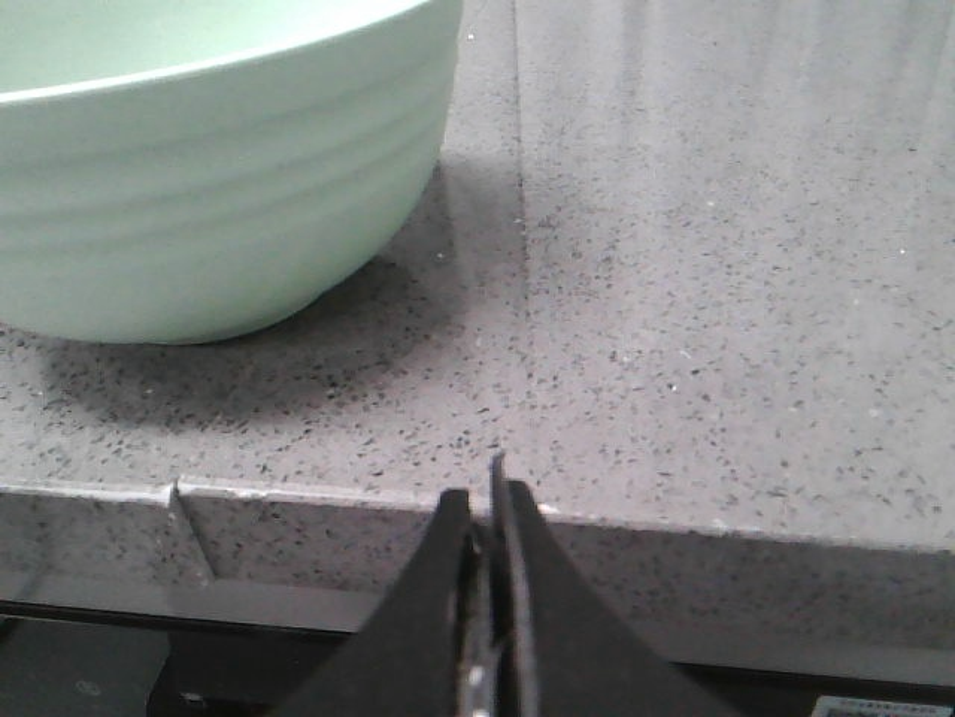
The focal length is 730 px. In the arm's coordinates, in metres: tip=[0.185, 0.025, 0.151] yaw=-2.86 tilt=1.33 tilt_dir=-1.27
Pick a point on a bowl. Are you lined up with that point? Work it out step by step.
Bowl: pixel (211, 157)
Going straight down, the gripper lands at: (512, 694)
Gap right in the picture ≈ -0.055 m
Gap up in the picture ≈ 0.075 m
Picture right, in the arm's axes = (cos(yaw), sin(yaw)) = (cos(-2.86), sin(-2.86)) = (-0.961, -0.278)
Picture up, in the arm's axes = (-sin(yaw), cos(yaw)) = (0.278, -0.961)
Move = gap right × picture right + gap up × picture up = -0.055 × (-0.961, -0.278) + 0.075 × (0.278, -0.961) = (0.074, -0.057) m
Goal = tip + move = (0.185, 0.025) + (0.074, -0.057) = (0.259, -0.032) m
Length of the move = √(0.074² + (-0.057)²) = 0.093 m
Lined up (within 0.02 m)? 0.093 ≥ 0.02, so no
